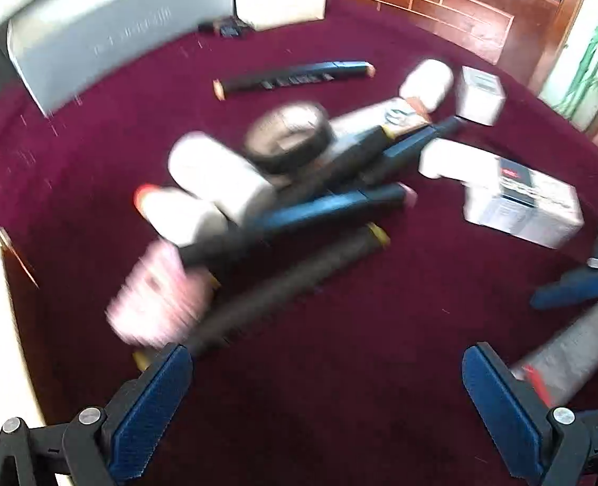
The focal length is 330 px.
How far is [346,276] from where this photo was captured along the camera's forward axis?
185 mm

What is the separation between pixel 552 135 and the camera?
0.26m

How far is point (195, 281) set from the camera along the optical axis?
6.75 inches

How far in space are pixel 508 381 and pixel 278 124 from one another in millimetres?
203

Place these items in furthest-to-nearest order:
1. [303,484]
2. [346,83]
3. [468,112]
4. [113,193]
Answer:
[346,83]
[468,112]
[113,193]
[303,484]

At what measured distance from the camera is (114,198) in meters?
0.22

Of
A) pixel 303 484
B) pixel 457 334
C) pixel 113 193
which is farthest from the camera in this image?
pixel 113 193

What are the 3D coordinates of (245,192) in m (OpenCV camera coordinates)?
(-0.030, -0.029, 0.182)

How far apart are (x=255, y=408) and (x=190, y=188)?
0.450ft

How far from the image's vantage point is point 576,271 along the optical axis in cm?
15.5

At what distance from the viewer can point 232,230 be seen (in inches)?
6.97

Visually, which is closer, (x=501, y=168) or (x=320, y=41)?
(x=501, y=168)

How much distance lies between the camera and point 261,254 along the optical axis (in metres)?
0.19

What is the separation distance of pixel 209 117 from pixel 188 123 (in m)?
0.02

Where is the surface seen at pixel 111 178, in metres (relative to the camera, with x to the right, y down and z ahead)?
(-0.154, -0.054, 0.230)

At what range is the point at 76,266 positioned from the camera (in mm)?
190

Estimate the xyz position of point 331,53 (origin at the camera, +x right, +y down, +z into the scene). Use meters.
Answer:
(0.033, -0.213, 0.318)

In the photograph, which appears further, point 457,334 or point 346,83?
point 346,83

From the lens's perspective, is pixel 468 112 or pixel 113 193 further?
pixel 468 112

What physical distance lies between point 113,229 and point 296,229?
13.3 centimetres

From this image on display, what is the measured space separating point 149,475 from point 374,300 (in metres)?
0.16

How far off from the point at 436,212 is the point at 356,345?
0.11m

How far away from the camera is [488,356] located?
8.6cm
